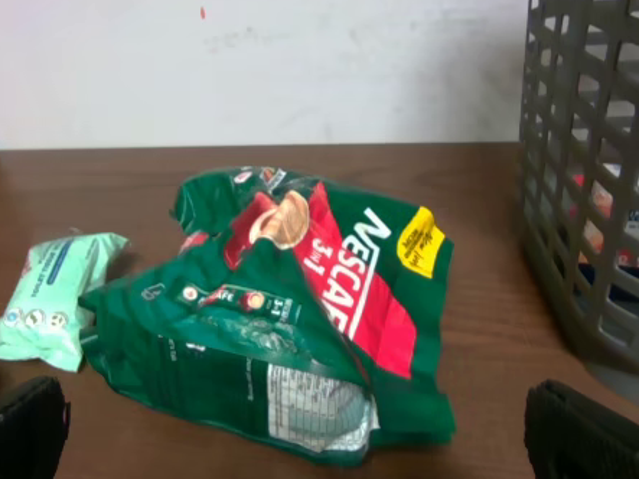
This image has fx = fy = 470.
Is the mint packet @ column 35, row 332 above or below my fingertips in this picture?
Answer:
The mint packet @ column 35, row 332 appears above the fingertips in the picture.
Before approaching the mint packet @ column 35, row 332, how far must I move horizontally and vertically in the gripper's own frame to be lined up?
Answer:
Move 18.2 cm left and 13.0 cm down.
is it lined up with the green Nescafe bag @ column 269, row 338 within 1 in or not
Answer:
no
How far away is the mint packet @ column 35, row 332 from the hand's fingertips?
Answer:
Close to 29.5 cm.
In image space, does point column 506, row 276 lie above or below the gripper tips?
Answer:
In the photo, point column 506, row 276 is above the gripper tips.
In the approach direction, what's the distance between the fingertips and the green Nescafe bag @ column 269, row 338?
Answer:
11.7 cm forward.
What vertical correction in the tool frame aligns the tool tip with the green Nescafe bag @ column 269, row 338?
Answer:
It's 7.5 cm down in the gripper's frame.
